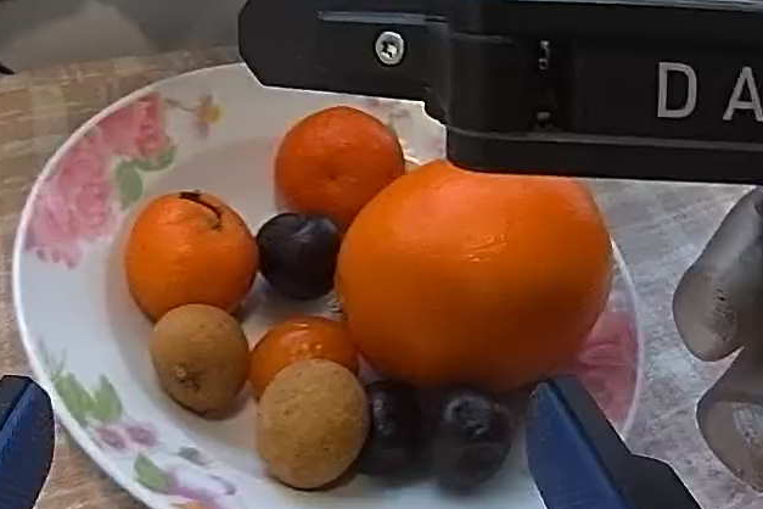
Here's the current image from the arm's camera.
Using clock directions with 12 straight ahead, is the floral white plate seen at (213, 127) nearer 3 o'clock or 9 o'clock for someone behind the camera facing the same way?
9 o'clock

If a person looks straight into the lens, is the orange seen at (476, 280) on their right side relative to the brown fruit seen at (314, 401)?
no

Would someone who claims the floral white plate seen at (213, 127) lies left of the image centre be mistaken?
no

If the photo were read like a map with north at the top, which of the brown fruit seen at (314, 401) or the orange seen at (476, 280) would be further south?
the brown fruit

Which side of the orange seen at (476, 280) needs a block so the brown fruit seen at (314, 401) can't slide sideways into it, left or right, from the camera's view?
left

